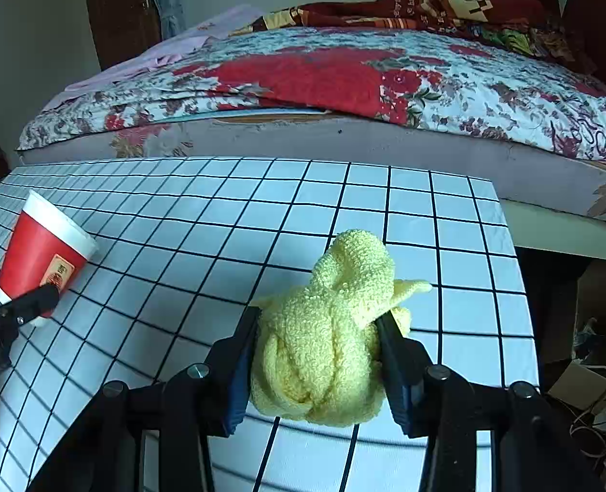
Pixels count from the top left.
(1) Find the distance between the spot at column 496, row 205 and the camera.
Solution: ~25.2 cm
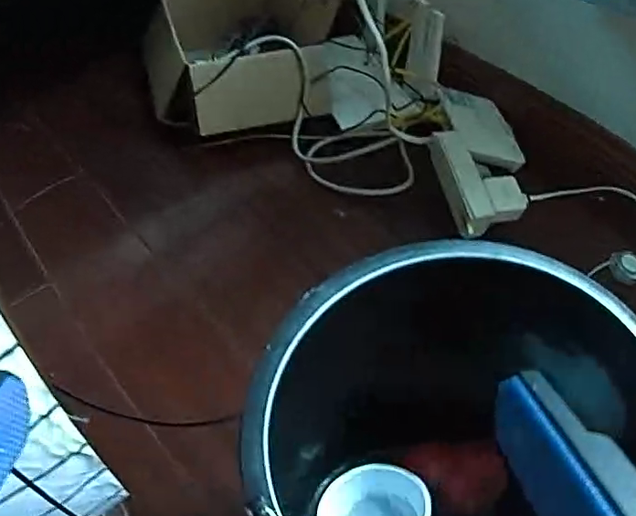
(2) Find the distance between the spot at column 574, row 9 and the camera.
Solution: ~65.2 cm
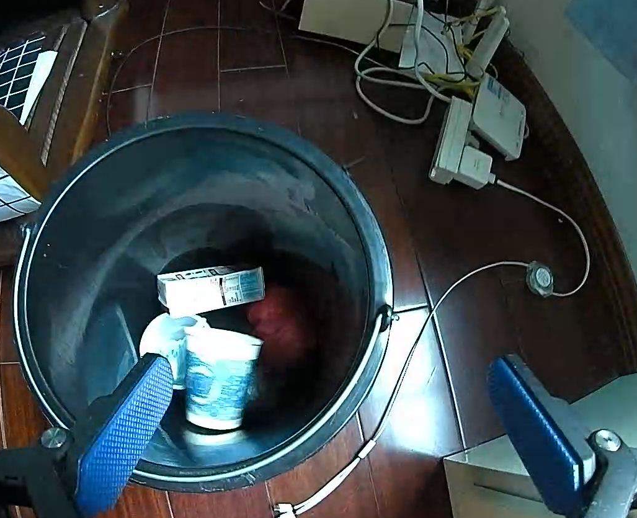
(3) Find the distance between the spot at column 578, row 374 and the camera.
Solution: ~44.5 cm
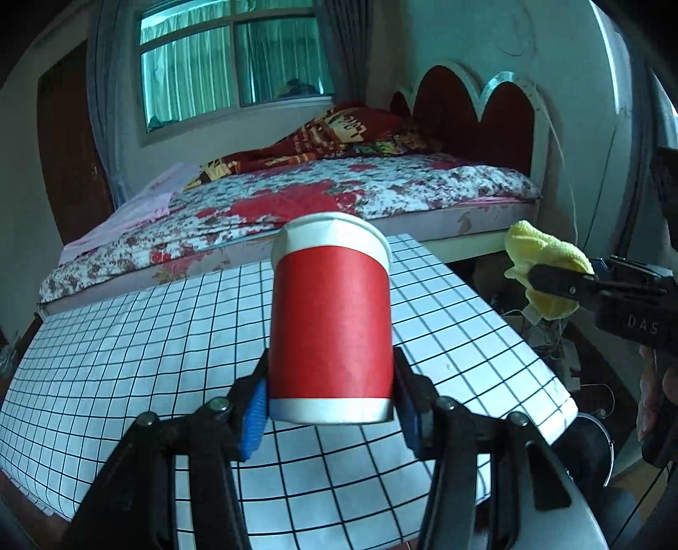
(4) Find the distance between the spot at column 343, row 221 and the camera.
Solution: ~10.5 cm
